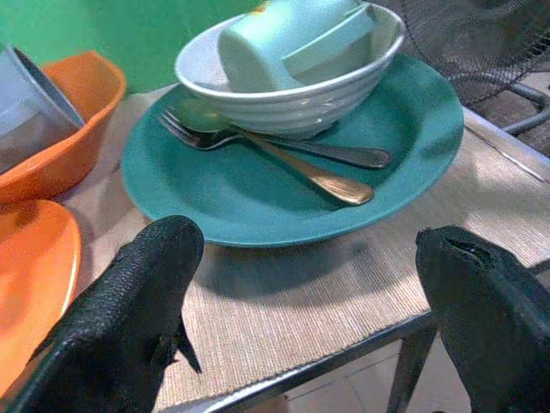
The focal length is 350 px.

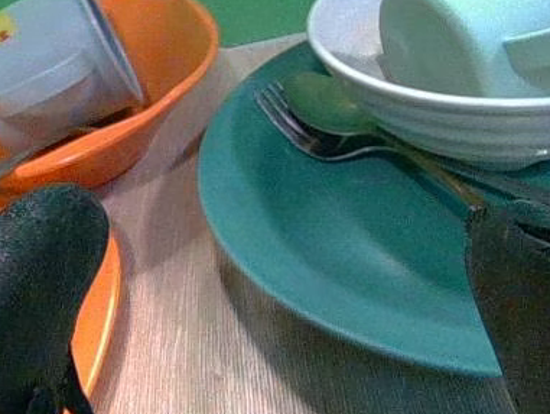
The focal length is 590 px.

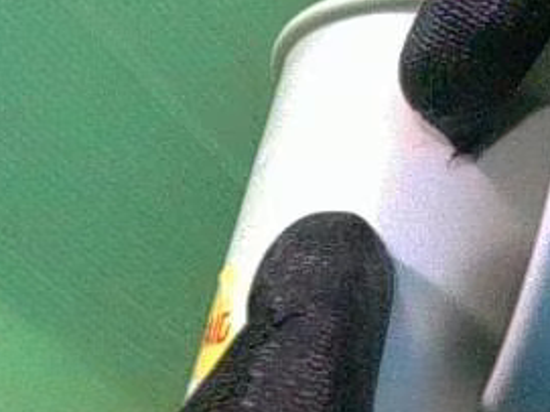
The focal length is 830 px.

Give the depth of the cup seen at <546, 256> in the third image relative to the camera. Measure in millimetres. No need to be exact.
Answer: 75
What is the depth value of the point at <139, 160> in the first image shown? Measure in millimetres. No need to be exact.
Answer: 237
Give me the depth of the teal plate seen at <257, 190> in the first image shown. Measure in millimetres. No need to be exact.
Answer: 229
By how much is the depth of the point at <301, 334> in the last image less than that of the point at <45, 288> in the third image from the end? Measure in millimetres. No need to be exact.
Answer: 132
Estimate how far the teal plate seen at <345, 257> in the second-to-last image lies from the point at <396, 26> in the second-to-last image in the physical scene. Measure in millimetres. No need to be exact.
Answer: 94
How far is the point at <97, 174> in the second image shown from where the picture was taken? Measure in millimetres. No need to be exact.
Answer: 272
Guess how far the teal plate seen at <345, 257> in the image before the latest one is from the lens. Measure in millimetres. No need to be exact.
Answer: 228
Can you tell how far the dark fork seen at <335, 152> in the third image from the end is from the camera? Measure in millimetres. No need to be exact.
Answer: 233
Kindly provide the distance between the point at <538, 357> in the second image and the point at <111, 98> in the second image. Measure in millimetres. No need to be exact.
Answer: 253
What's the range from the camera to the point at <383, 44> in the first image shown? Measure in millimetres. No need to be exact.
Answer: 222
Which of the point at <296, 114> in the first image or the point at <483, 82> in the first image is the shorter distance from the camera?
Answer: point at <296, 114> in the first image
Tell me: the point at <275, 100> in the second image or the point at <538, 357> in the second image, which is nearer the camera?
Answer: point at <538, 357> in the second image
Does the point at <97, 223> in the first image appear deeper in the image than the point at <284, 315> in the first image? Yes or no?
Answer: Yes
